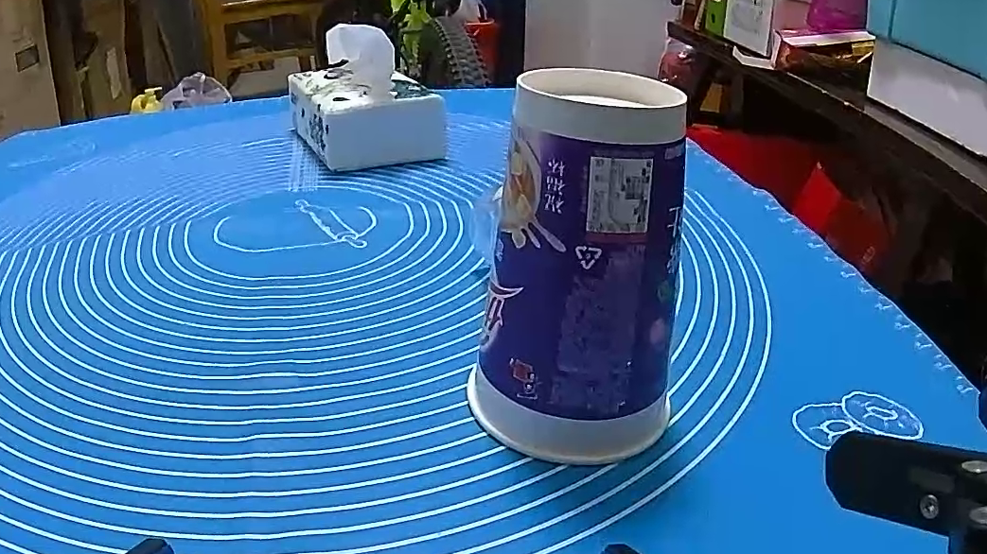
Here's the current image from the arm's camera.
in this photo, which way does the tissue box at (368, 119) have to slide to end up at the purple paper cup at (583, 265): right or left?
right
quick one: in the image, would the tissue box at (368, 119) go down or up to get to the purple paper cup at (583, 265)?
down
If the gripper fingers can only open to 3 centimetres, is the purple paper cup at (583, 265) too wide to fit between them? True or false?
true
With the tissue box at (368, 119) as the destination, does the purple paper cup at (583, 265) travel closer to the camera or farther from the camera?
farther
